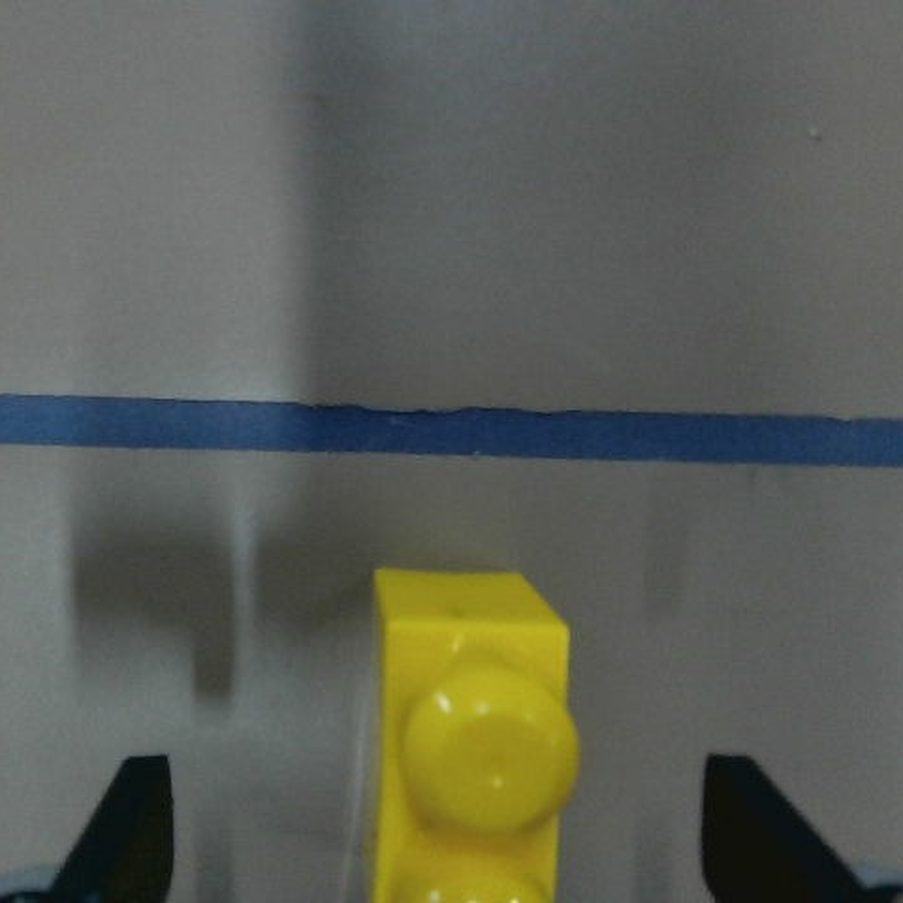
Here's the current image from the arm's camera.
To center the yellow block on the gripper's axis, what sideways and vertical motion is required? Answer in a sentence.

Aiming the tool tip at the yellow block without moving forward requires 0.3 cm to the right and 1.8 cm up.

